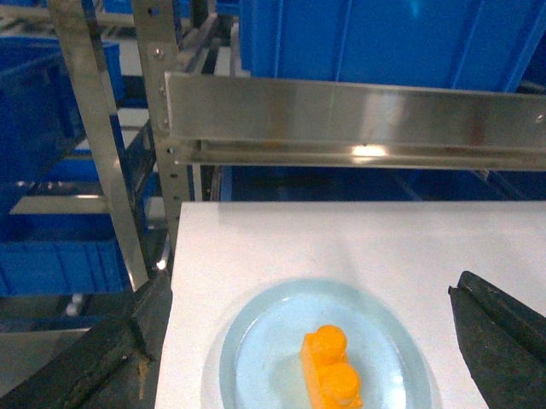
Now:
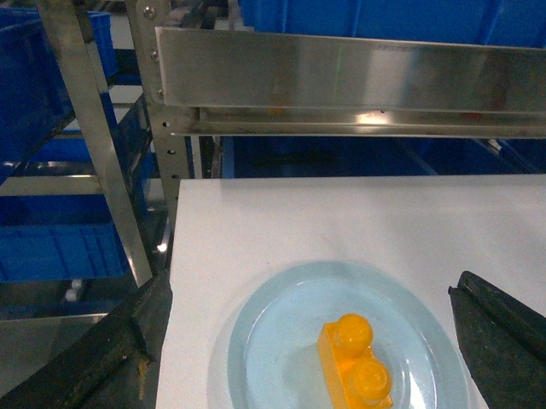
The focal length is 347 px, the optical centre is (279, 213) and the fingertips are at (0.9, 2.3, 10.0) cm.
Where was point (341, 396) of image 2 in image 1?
[318, 397]
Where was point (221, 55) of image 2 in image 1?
[221, 97]
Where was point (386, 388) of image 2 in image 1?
[356, 390]
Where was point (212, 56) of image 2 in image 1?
[213, 98]
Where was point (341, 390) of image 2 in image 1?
[318, 392]
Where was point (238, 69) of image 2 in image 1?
[237, 108]
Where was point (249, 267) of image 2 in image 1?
[242, 282]
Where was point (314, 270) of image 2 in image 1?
[300, 287]
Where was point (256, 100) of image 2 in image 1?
[253, 134]
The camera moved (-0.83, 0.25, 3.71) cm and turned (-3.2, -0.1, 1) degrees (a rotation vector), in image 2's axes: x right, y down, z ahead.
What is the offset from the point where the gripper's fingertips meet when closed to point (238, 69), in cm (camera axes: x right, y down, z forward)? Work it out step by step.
Same point in image 1: (237, 108)
Lens distortion: small
Corrected for the turn = (237, 108) rotated by (3.2, 0.1, -1) degrees = (235, 87)
Parallax in y = 87 - 69 = 18 px
Pixels from centre = 87 - 213 = -126 px
Depth = (focal length * move down - pixels from centre * move ahead) / parallax = (347 * 0.25 - (-126) * 3.71) / 18 = (86.75 - (-467.46)) / 18 = 554.21 / 18 = 30.8 cm
Right of the camera = (x - centre x) * depth / focal length = (238 - 279) * 30.8 / 347 = -3.6 cm
Down from the camera = (y - centre y) * depth / focal length = (69 - 213) * 30.8 / 347 = -12.8 cm
From the fingertips = (right, down, depth) - fingertips = (-3.6, -12.8, 30.8) - (0.9, 2.3, 10.0) = (-4.5, -15.1, 20.8) cm
Between the fingers? no
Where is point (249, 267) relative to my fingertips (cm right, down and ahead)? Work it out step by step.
Same point in image 1: (242, 282)
Lens distortion: small
Corrected for the turn = (242, 282) rotated by (3.2, 0.1, -1) degrees = (244, 263)
Parallax in x = 244 - 249 = -5 px, too small to triangulate
Depth: about 33.7 cm
Right of the camera = (x - centre x) * depth / focal length = (249 - 279) * 33.7 / 347 = -2.9 cm
Down from the camera = (y - centre y) * depth / focal length = (267 - 213) * 33.7 / 347 = 5.2 cm
From the fingertips = (right, down, depth) - fingertips = (-2.9, 5.2, 33.7) - (0.9, 2.3, 10.0) = (-3.8, 2.9, 23.7) cm
Between the fingers? no
